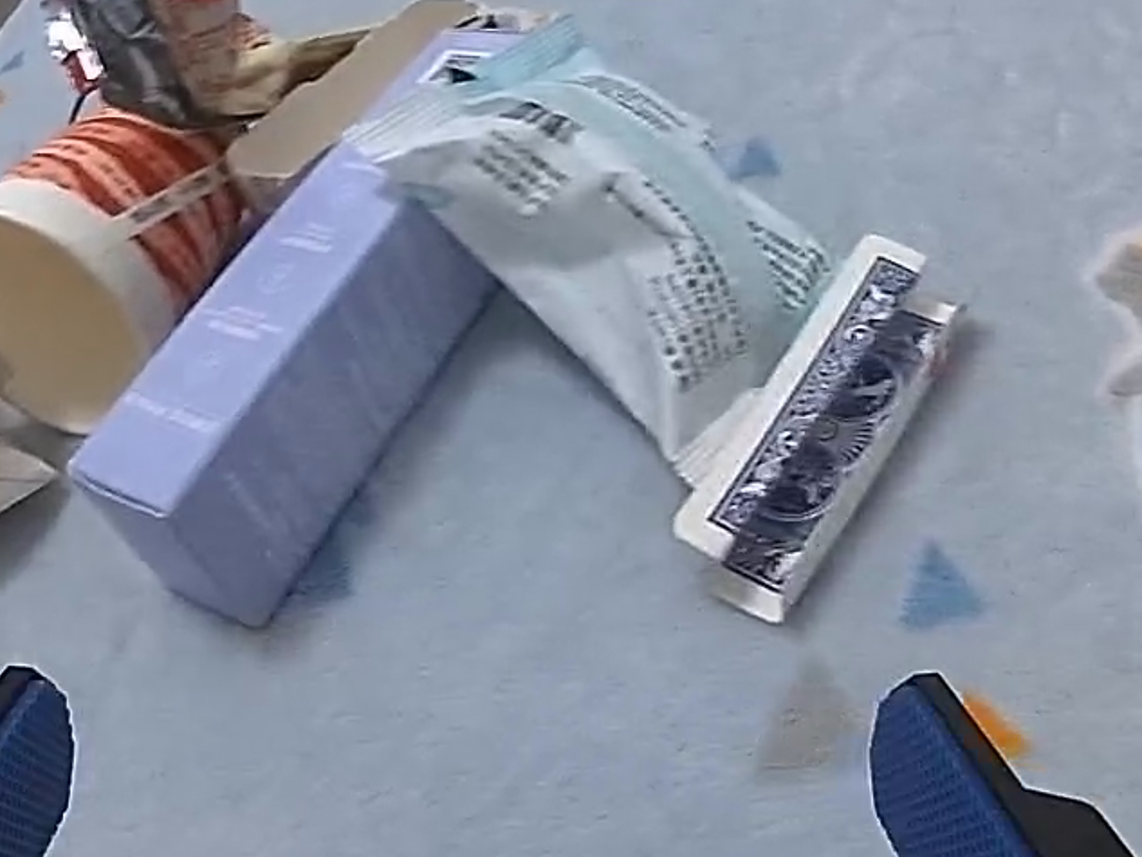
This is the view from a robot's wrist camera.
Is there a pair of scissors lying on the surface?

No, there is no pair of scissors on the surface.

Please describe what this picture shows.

Seen from a gripper with blue fingers, several packages and a cylindrical item lie grouped together on a pale blue surface decorated with scattered coloured shapes.

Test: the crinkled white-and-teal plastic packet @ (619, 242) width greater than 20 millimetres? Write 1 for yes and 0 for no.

1

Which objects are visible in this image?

The image shows a lavender box, a crinkled white-and-teal packet, a card box with a dark blue pattern, an orange-and-white cylindrical item, some partly visible wrappers, and two blue gripper fingers.

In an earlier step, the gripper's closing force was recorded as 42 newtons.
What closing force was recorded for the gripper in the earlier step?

The recorded closing force was 42 newtons.

